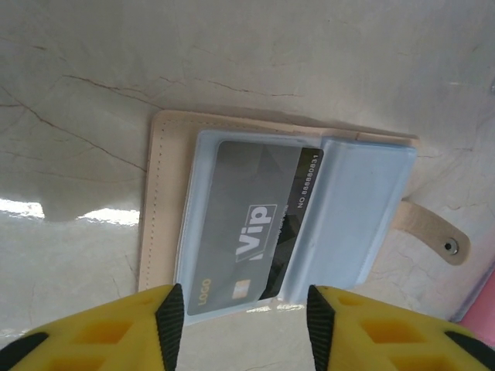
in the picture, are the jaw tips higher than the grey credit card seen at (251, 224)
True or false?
false
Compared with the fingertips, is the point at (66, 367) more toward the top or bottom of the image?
bottom
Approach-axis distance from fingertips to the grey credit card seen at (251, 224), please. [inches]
~1.8 inches
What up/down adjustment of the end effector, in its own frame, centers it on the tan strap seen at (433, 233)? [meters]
down by 0.039 meters
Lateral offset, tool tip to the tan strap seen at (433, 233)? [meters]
right by 0.121 meters
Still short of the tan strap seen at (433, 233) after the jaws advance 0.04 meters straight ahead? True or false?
true
